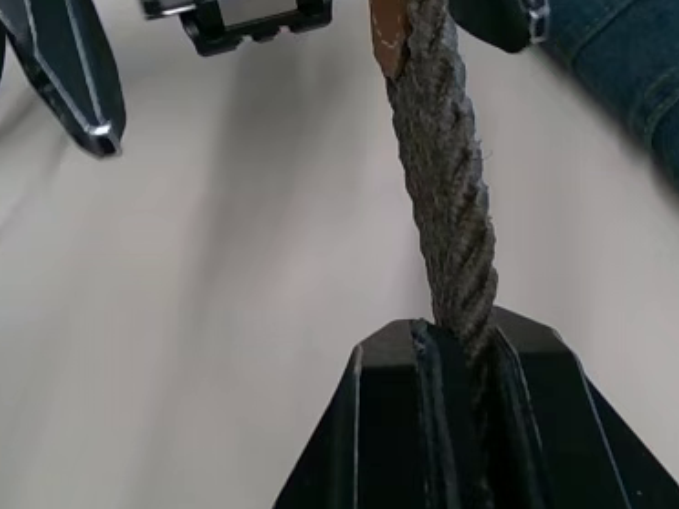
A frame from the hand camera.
Which is the more distant of the surface at <586, 314> and the surface at <466, 194>?
The surface at <586, 314>.

If you stretched a string from the surface at <126, 362> straight to the surface at <391, 363>, how long would it be? (in centimeters)
Roughly 20.1cm.

distance from camera to the surface at <442, 112>? (in centimeters)
Roughly 8.7cm.

Could you figure out which of the surface at <126, 362> and the surface at <391, 363> is farther away?
The surface at <126, 362>.

How far off is the surface at <274, 192> from the surface at <586, 314>? (in centimeters)
Roughly 12.4cm.

Work out whether the surface at <510, 0> or the surface at <274, 192> is the more distant one.
The surface at <274, 192>.

how far is the surface at <466, 194> from the surface at <510, 0> in real life
(in centimeters)
Roughly 8.1cm.

